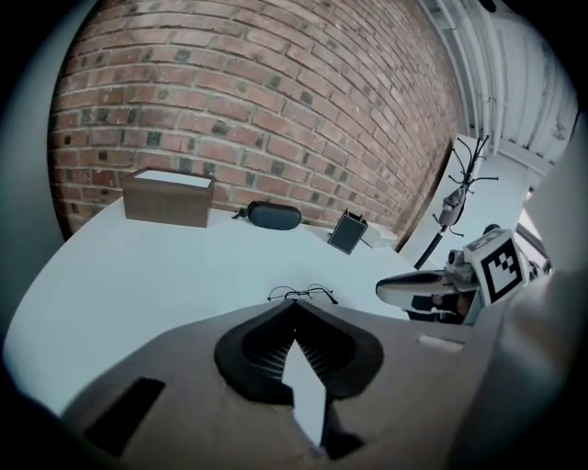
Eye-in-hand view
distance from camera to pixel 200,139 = 27.8 cm
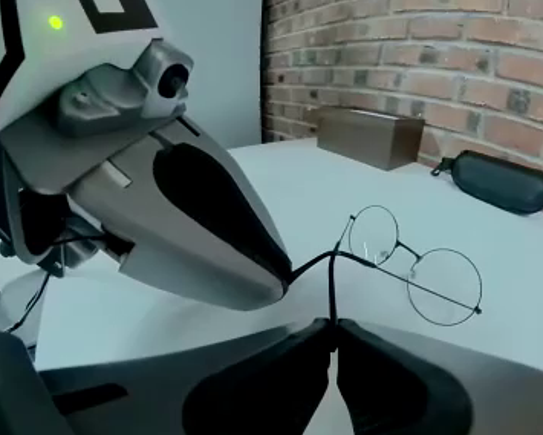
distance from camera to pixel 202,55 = 62.0 cm
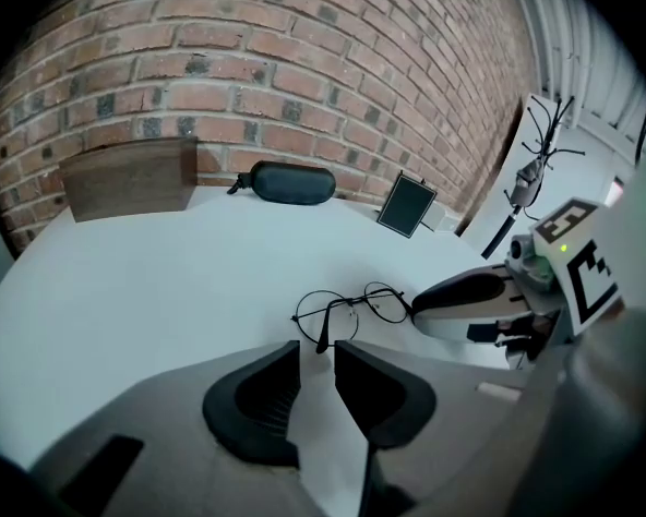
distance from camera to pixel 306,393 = 8.9 cm
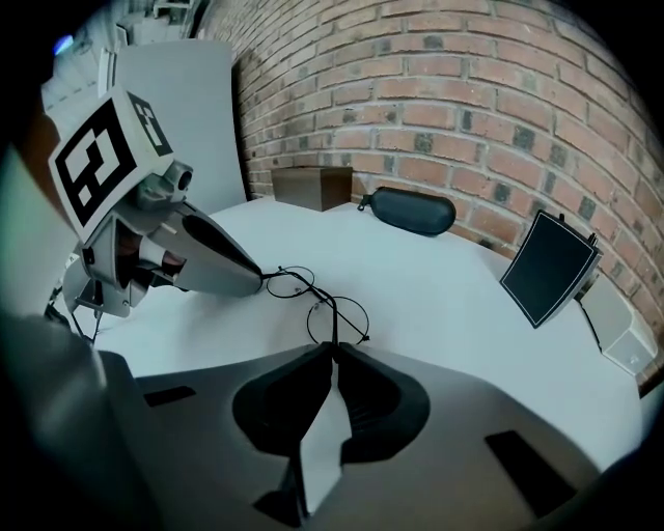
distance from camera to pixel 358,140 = 32.6 cm
